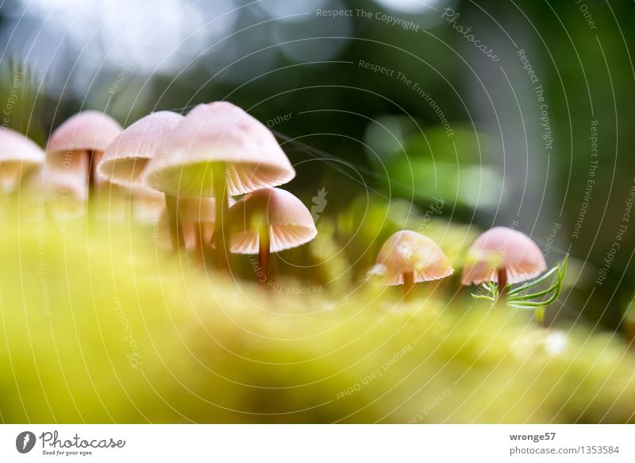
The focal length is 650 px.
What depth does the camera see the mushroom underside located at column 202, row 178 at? The image puts the mushroom underside located at column 202, row 178 at a depth of 0.084 m.
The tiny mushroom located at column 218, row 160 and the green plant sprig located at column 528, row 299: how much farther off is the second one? The difference in camera distance, the green plant sprig located at column 528, row 299 minus the tiny mushroom located at column 218, row 160, is 0.020 m.
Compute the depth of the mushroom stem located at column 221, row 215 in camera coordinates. The estimated depth of the mushroom stem located at column 221, row 215 from the camera is 0.084 m.
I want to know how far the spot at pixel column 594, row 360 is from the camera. The distance between the lens and the spot at pixel column 594, row 360 is 0.104 m.
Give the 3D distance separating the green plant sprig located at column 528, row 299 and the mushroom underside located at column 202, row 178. The 3D distance between the green plant sprig located at column 528, row 299 and the mushroom underside located at column 202, row 178 comes to 0.054 m.
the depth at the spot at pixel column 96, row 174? The image puts the spot at pixel column 96, row 174 at a depth of 0.097 m.
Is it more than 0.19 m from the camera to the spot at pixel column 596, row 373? No
